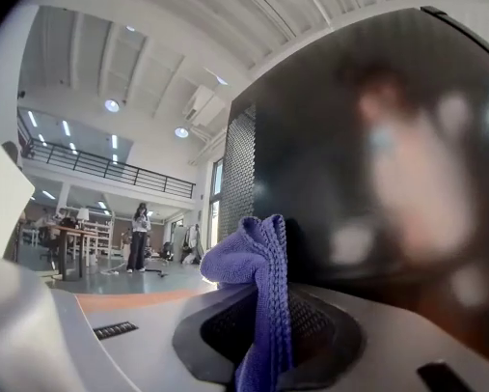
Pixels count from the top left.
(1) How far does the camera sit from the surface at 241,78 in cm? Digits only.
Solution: 143
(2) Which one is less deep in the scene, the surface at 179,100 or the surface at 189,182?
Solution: surface at 179,100
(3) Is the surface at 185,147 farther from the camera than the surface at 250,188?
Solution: yes
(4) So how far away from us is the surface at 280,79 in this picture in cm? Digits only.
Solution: 16
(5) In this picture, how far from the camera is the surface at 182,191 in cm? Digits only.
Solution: 692
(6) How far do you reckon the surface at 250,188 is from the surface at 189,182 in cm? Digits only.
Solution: 751
